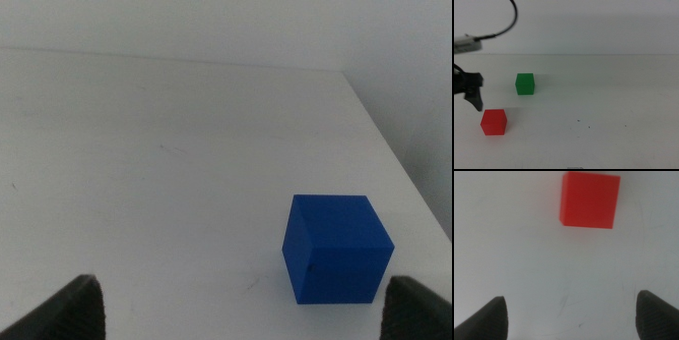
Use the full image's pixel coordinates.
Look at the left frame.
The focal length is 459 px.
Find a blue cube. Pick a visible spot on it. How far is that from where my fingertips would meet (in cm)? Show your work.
Where the fingertips would meet: pixel (246, 305), depth ≈ 11.9 cm
Blue cube: pixel (336, 248), depth ≈ 27.0 cm
Ahead = object depth - fingertip depth = 27.0 - 11.9 = 15.1 cm
Right of the fingertips ≈ 6.1 cm
Down from the fingertips ≈ 0.7 cm
Total distance = √(ahead² + right² + down²) = √(15.1² + 6.1² + 0.7²) = 16.3 cm
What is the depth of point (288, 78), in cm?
61.0
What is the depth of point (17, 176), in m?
0.381
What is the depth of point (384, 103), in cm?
67.0
